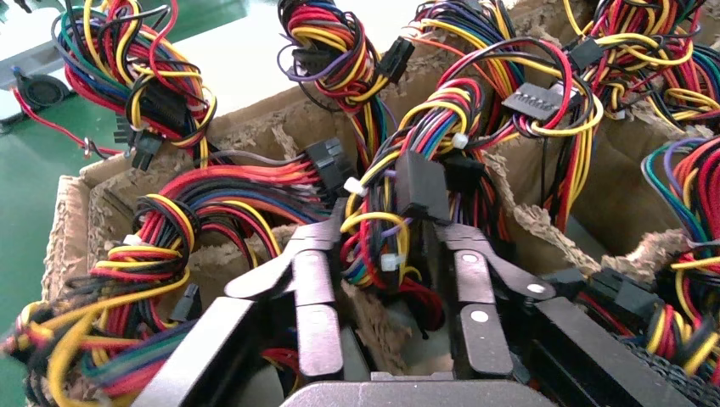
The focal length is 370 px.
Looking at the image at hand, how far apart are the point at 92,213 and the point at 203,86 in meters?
0.086

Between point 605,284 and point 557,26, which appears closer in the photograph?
point 605,284

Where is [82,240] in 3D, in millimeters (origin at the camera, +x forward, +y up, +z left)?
(173, -15, 132)

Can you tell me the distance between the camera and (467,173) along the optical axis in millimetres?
170

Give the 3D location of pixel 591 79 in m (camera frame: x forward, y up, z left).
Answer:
(0.172, 0.060, -0.108)

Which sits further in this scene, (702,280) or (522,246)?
(522,246)

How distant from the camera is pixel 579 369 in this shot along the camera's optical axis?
0.074 metres

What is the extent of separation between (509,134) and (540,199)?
62mm

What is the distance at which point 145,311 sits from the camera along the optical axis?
152 millimetres

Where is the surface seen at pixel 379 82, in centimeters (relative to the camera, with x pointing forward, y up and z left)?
(17.9, 6.1, -0.8)

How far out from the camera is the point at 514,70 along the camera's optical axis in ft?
0.647

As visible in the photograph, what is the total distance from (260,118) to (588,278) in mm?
176

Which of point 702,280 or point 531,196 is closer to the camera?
point 702,280

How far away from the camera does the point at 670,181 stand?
0.497ft

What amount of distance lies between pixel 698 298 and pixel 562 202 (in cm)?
7.6

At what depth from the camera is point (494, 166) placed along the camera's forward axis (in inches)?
6.93

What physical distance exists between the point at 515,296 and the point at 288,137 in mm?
157

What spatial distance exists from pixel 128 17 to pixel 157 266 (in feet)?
0.337

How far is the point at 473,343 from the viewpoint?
0.248 feet

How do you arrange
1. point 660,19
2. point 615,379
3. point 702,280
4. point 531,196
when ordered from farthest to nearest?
point 531,196 > point 660,19 > point 702,280 > point 615,379

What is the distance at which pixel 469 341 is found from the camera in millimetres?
76

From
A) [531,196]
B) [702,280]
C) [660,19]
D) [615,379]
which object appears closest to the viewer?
[615,379]

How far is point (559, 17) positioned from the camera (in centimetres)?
21.7
